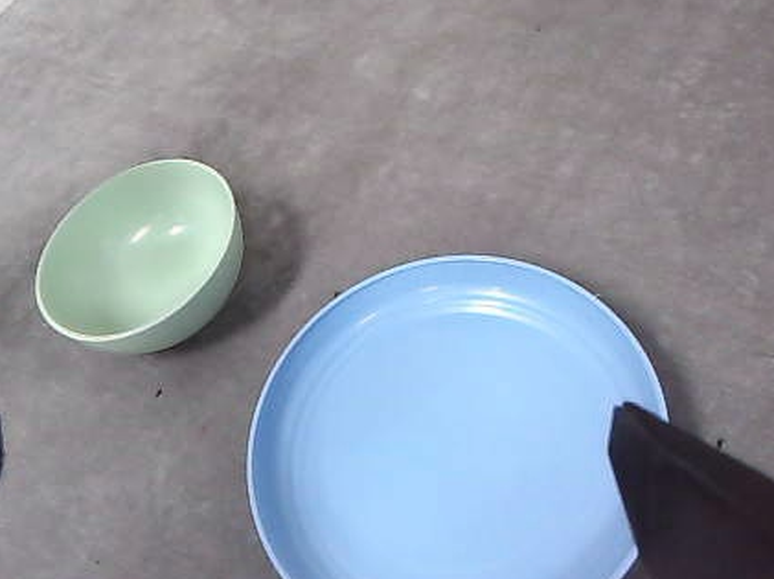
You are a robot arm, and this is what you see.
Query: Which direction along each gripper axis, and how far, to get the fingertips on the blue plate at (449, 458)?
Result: 7.0 cm right, 17.7 cm down, 23.3 cm forward.
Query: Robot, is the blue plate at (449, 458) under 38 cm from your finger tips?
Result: Yep.
